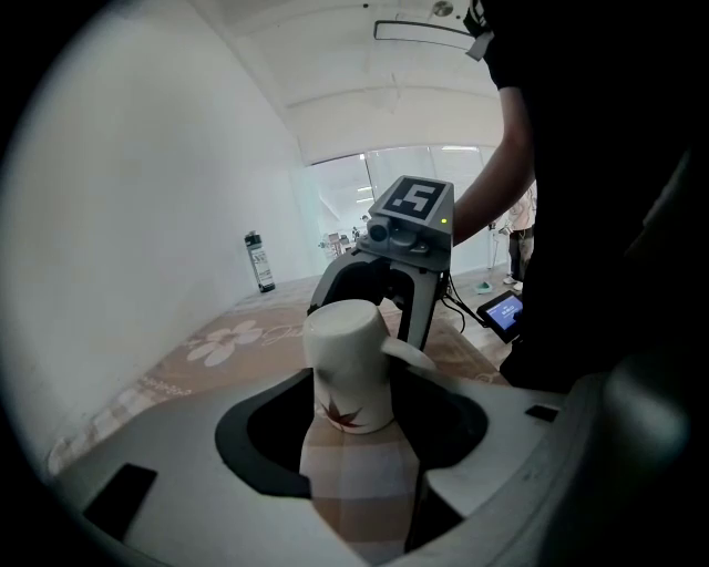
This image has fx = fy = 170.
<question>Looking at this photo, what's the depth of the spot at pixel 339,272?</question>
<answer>roughly 0.6 ft</answer>
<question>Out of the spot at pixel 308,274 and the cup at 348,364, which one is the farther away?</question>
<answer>the spot at pixel 308,274</answer>
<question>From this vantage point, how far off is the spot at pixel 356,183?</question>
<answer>roughly 8.0 ft</answer>
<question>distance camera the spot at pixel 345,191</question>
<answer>roughly 8.2 ft</answer>
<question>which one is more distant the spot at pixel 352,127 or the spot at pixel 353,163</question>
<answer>the spot at pixel 353,163</answer>
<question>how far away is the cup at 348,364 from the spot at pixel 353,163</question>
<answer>roughly 9.6 ft</answer>
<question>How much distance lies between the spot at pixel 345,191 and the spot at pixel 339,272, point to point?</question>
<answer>roughly 9.0 ft</answer>
